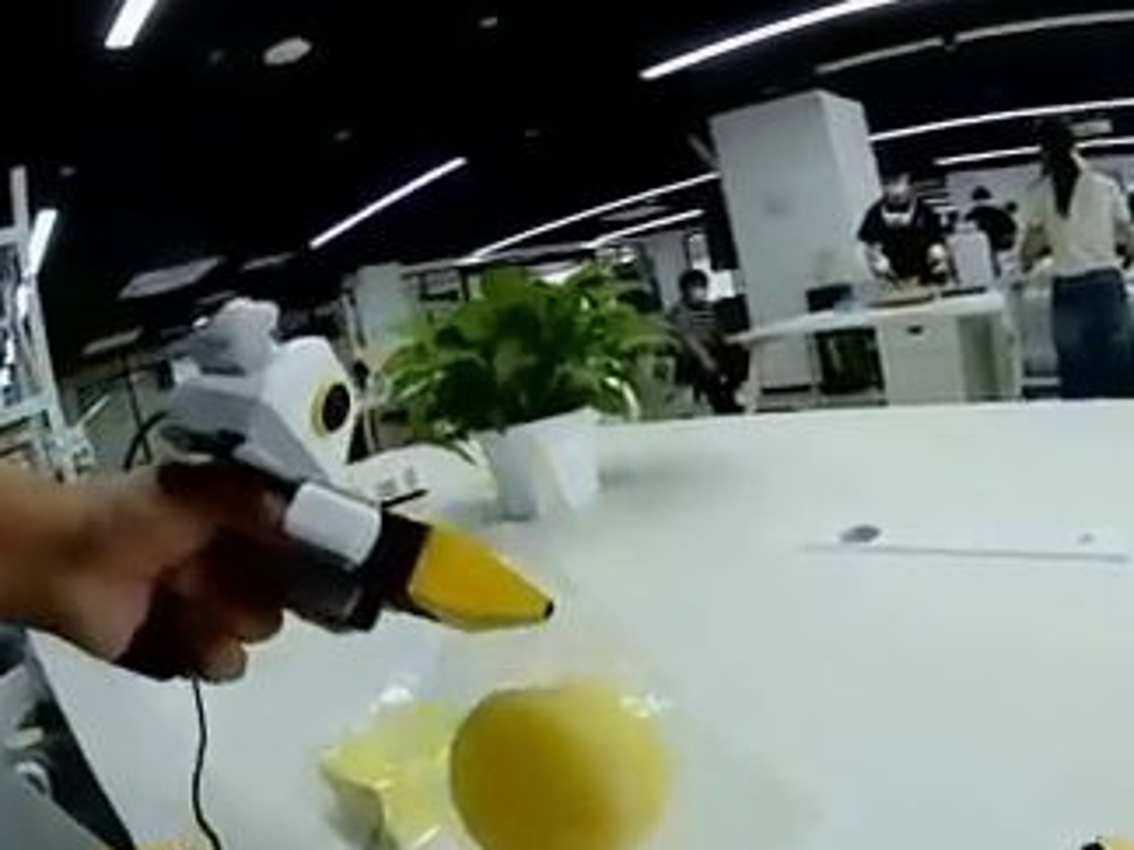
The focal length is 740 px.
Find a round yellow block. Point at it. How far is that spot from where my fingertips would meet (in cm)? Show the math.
Where the fingertips would meet: pixel (703, 839), depth ≈ 12.8 cm
Round yellow block: pixel (554, 760), depth ≈ 22.5 cm
Forward = object depth − fingertip depth = 22.5 − 12.8 = 9.7 cm
Right of the fingertips ≈ -3.9 cm
Down from the fingertips ≈ 1.5 cm
Distance = √(forward² + right² + down²) = √(9.7² + (-3.9)² + 1.5²) = 10.6 cm
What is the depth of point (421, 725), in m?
0.413
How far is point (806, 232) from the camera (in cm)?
497.9
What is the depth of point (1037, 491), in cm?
72.5
